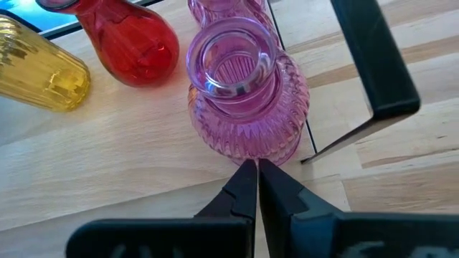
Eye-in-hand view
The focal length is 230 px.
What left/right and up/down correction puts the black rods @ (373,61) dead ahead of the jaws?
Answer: I'd say 2.6 cm right and 5.1 cm up.
